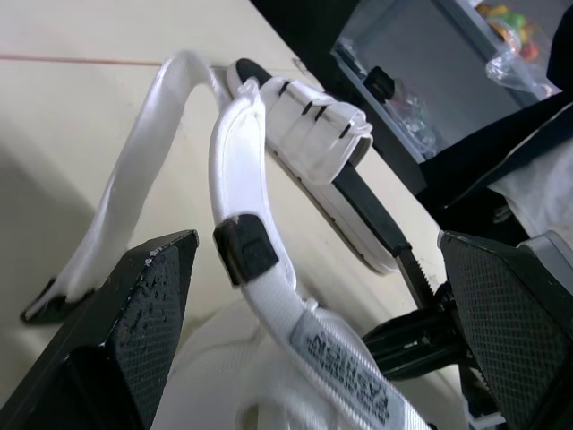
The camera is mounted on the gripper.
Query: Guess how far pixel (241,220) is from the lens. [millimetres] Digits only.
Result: 89
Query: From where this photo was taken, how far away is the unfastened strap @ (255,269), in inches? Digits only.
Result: 3.3
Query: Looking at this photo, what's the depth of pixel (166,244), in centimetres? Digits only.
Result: 8.0
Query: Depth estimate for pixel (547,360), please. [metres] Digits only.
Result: 0.061
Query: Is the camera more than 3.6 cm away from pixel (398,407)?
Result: yes
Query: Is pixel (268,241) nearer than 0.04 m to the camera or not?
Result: no
